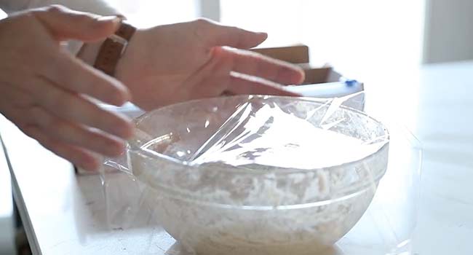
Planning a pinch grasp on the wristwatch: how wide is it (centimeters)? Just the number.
2.1
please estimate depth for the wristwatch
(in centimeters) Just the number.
95.6
